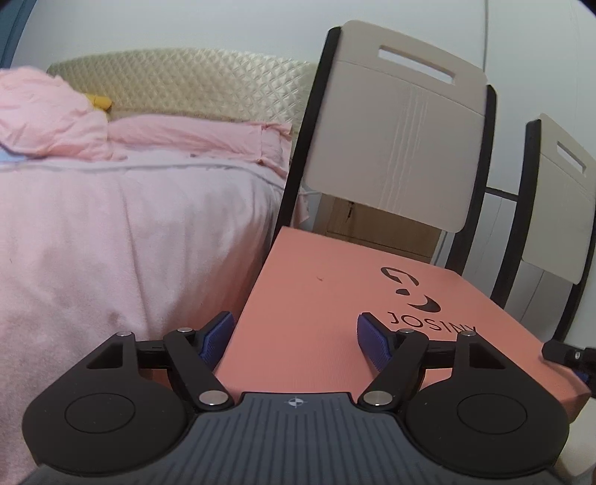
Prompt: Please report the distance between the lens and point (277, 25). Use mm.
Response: 1025

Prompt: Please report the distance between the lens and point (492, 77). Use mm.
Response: 961

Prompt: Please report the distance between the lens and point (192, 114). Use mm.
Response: 1062

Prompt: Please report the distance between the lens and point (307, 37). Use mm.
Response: 1041

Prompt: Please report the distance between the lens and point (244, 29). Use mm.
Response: 1029

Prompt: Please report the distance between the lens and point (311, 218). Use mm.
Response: 1086

